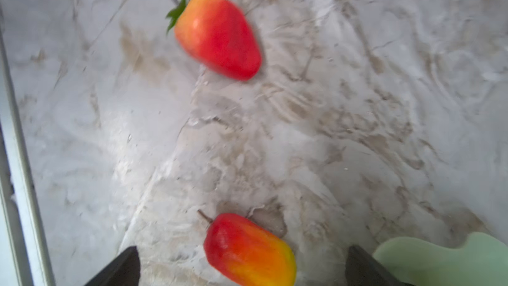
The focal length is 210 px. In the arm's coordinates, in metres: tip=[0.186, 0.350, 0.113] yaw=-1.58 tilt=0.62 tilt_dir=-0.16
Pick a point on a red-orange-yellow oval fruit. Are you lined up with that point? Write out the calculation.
Red-orange-yellow oval fruit: pixel (250, 256)
Going straight down, the gripper lands at: (231, 221)
Gap right in the picture ≈ 0.013 m
Gap up in the picture ≈ -0.021 m
Picture right, in the arm's axes = (cos(yaw), sin(yaw)) = (cos(-1.58), sin(-1.58)) = (-0.009, -1.000)
Picture up, in the arm's axes = (-sin(yaw), cos(yaw)) = (1.000, -0.009)
Move = gap right × picture right + gap up × picture up = 0.013 × (-0.009, -1.000) + (-0.021) × (1.000, -0.009) = (-0.021, -0.013) m
Goal = tip + move = (0.186, 0.350) + (-0.021, -0.013) = (0.165, 0.337) m
Length of the move = √((-0.021)² + (-0.013)²) = 0.025 m
Lined up (within 0.02 m)? 0.025 ≥ 0.02, so no
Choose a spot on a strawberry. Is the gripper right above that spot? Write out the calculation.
Strawberry: pixel (218, 35)
Going straight down, the gripper lands at: (231, 221)
Gap right in the picture ≈ -0.012 m
Gap up in the picture ≈ 0.127 m
Picture right, in the arm's axes = (cos(yaw), sin(yaw)) = (cos(-1.58), sin(-1.58)) = (-0.009, -1.000)
Picture up, in the arm's axes = (-sin(yaw), cos(yaw)) = (1.000, -0.009)
Move = gap right × picture right + gap up × picture up = -0.012 × (-0.009, -1.000) + 0.127 × (1.000, -0.009) = (0.127, 0.011) m
Goal = tip + move = (0.186, 0.350) + (0.127, 0.011) = (0.313, 0.361) m
Length of the move = √(0.127² + 0.011²) = 0.127 m
Lined up (within 0.02 m)? 0.127 ≥ 0.02, so no
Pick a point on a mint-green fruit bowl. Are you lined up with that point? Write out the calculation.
Mint-green fruit bowl: pixel (475, 276)
Going straight down, the gripper lands at: (231, 221)
Gap right in the picture ≈ 0.189 m
Gap up in the picture ≈ -0.040 m
Picture right, in the arm's axes = (cos(yaw), sin(yaw)) = (cos(-1.58), sin(-1.58)) = (-0.009, -1.000)
Picture up, in the arm's axes = (-sin(yaw), cos(yaw)) = (1.000, -0.009)
Move = gap right × picture right + gap up × picture up = 0.189 × (-0.009, -1.000) + (-0.040) × (1.000, -0.009) = (-0.042, -0.189) m
Goal = tip + move = (0.186, 0.350) + (-0.042, -0.189) = (0.144, 0.161) m
Length of the move = √((-0.042)² + (-0.189)²) = 0.194 m
Lined up (within 0.02 m)? 0.194 ≥ 0.02, so no
